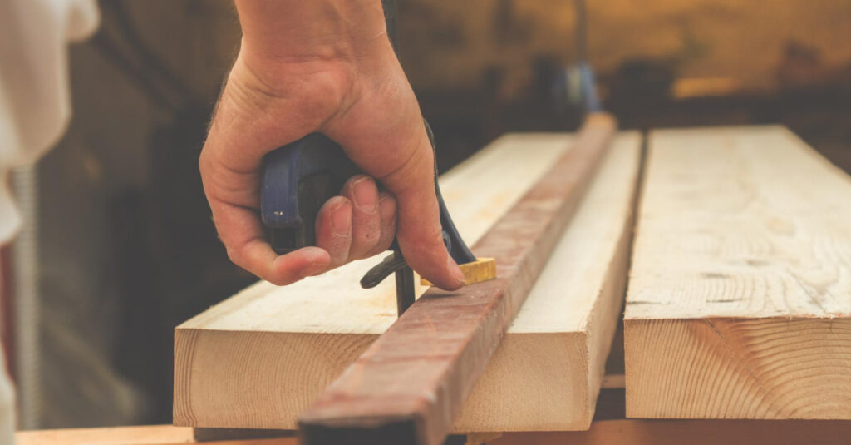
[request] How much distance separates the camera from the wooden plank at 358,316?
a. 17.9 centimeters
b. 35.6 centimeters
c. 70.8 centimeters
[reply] c
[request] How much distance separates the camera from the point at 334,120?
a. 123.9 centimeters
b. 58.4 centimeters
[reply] b
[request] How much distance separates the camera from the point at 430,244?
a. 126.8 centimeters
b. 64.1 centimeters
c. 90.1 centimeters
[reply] b
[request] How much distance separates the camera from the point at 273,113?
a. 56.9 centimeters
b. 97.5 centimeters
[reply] a
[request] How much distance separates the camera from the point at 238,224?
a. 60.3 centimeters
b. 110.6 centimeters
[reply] a
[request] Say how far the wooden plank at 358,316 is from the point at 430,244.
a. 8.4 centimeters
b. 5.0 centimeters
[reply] a
